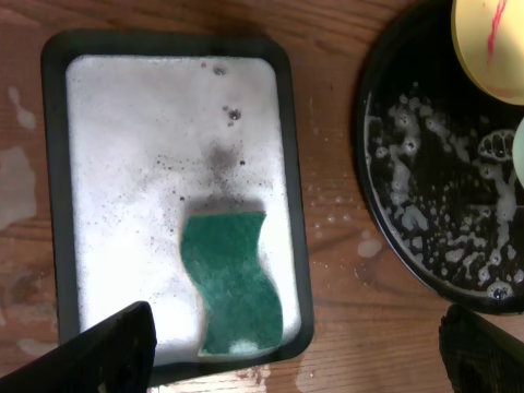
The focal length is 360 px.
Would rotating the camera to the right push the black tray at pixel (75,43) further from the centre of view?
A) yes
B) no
A
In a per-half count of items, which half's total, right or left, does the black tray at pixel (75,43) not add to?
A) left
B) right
B
